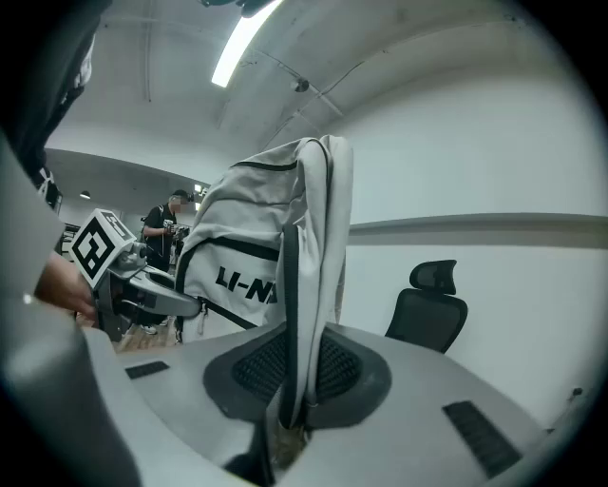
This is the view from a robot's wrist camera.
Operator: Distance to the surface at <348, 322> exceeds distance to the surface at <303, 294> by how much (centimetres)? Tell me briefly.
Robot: Looks like 101.8 cm.
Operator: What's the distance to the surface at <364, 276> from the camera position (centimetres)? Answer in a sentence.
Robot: Its depth is about 110.5 cm.
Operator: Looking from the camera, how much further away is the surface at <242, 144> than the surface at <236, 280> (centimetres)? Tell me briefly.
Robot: By about 196.7 cm.
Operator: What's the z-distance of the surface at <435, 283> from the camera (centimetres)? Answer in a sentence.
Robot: I'd estimate 57.2 cm.
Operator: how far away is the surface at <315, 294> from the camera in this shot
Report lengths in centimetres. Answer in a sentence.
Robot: I'd estimate 9.4 cm.
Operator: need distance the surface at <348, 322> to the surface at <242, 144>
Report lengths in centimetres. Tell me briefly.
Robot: Close to 302.8 cm.
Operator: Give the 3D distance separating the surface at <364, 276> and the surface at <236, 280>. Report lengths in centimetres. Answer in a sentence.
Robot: The distance is about 112.5 cm.
